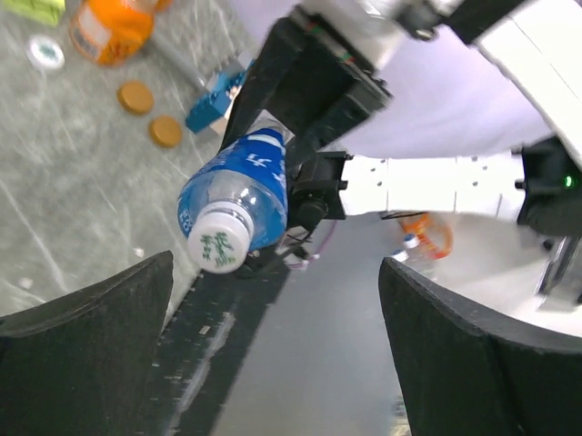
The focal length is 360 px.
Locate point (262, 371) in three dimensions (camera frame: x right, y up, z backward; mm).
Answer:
(-37, -203, -475)

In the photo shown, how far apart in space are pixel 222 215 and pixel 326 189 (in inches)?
10.36

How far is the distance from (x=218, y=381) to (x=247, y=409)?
0.06m

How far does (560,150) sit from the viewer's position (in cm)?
35.0

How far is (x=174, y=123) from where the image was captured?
0.45m

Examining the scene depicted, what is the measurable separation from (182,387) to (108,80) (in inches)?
14.11

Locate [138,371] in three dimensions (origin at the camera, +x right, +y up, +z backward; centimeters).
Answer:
(-4.9, -4.9, -11.5)

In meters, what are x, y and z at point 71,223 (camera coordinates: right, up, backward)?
(-0.215, -0.004, -0.347)

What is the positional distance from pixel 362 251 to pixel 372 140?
23.2 centimetres

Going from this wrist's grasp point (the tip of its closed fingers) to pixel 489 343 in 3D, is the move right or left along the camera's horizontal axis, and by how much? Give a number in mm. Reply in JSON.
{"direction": "right", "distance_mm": 43}

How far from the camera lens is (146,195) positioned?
41.2 cm

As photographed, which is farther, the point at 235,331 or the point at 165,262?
the point at 235,331

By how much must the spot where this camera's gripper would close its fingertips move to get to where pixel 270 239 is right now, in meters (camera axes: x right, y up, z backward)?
(-0.006, 0.006, -0.066)

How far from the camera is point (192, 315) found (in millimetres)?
420

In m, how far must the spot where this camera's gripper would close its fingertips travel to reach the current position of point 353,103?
0.11

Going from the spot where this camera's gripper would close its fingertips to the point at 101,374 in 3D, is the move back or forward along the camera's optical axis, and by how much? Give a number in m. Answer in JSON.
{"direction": "back", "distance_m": 0.057}

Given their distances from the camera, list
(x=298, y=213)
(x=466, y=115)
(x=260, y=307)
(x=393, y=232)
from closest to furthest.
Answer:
(x=298, y=213)
(x=260, y=307)
(x=466, y=115)
(x=393, y=232)

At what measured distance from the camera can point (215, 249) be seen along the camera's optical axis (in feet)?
0.57

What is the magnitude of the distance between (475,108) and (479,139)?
0.06 metres

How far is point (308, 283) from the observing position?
22.88 inches

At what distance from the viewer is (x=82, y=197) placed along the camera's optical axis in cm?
35.9

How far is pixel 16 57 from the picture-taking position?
0.34m

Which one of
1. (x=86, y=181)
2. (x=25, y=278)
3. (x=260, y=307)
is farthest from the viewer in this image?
(x=260, y=307)

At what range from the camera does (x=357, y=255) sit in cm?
70.9

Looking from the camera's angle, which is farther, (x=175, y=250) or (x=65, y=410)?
(x=175, y=250)

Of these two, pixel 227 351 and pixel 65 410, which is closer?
pixel 65 410

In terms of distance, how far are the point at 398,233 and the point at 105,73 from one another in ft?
2.25
